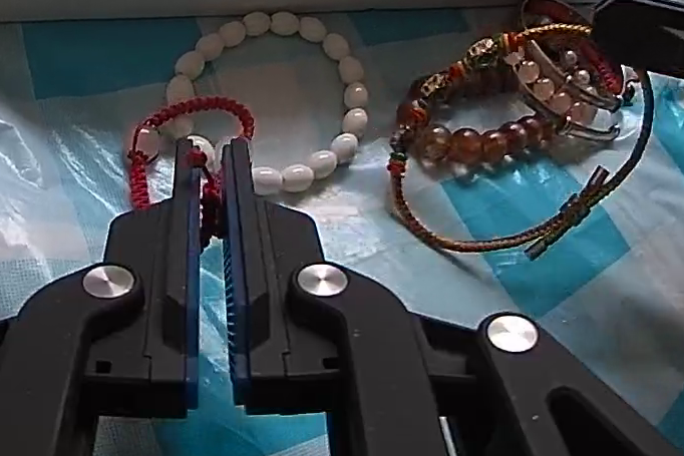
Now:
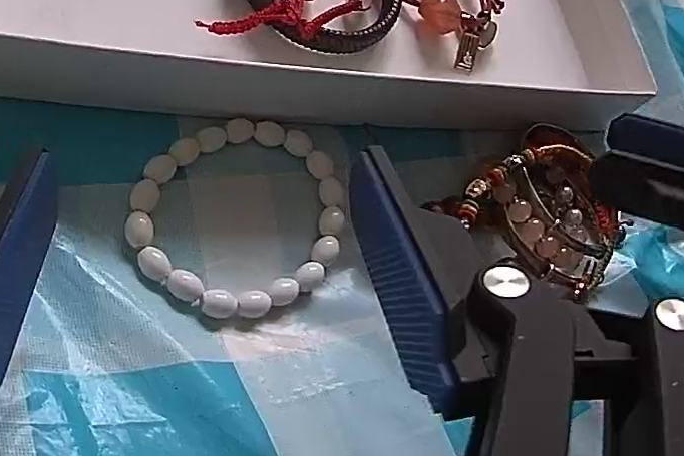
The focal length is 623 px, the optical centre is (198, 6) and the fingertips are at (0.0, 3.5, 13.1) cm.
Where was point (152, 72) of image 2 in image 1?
out of view
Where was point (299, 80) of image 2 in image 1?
out of view
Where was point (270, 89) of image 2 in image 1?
out of view
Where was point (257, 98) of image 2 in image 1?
out of view
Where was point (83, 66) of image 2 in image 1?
out of view
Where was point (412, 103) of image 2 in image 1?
out of view
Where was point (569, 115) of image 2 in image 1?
out of view
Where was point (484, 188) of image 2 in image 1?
[489, 49]
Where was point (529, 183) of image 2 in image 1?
[535, 45]
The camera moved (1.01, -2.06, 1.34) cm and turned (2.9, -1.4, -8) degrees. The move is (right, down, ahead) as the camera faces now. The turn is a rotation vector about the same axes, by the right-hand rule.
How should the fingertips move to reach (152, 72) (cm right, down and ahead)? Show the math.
Same point in image 1: out of view, so can't triangulate
Depth ≈ 17.2 cm
Right of the camera = (x − centre x) × depth / focal length = (152 − 198) × 17.2 / 623 = -1.3 cm
Down from the camera = (y − centre y) × depth / focal length = (72 − 6) × 17.2 / 623 = 1.8 cm
Offset = (right, down, depth) − fingertips = (-1.3, 1.8, 17.2) − (0.0, 3.5, 13.1) = (-1.3, -1.7, 4.1) cm
Would the fingertips close on that exact spot? no
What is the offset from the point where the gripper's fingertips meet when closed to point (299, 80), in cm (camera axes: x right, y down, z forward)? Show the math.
Same point in image 1: out of view, so can't triangulate
Depth ≈ 18.0 cm
Right of the camera = (x − centre x) × depth / focal length = (299 − 198) × 18.0 / 623 = 2.9 cm
Down from the camera = (y − centre y) × depth / focal length = (80 − 6) × 18.0 / 623 = 2.1 cm
Offset = (right, down, depth) − fingertips = (2.9, 2.1, 18.0) − (0.0, 3.5, 13.1) = (2.9, -1.4, 4.9) cm
Would the fingertips close on that exact spot? no
